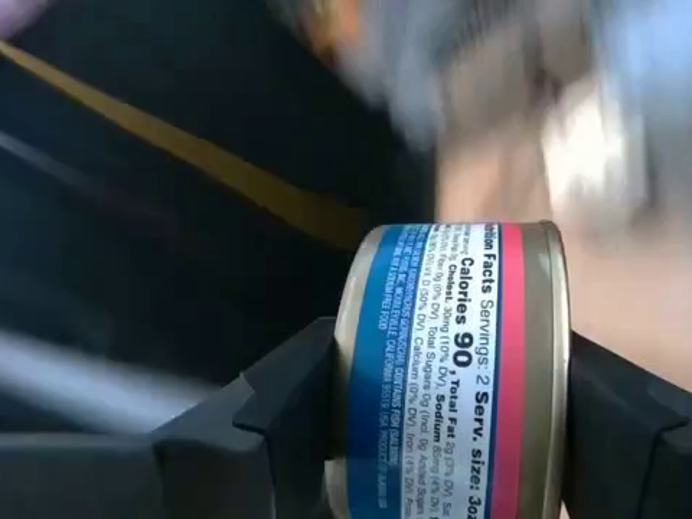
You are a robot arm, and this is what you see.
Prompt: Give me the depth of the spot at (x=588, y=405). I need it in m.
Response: approximately 0.070 meters

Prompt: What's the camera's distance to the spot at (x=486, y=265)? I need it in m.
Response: approximately 0.086 meters

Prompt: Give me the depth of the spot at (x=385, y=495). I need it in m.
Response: approximately 0.079 meters

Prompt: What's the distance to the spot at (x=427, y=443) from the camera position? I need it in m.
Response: approximately 0.077 meters

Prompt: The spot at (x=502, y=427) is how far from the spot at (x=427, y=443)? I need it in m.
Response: approximately 0.013 meters

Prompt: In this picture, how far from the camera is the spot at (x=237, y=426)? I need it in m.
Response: approximately 0.062 meters

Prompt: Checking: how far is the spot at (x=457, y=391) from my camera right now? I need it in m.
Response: approximately 0.077 meters

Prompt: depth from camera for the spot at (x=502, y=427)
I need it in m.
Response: approximately 0.075 meters

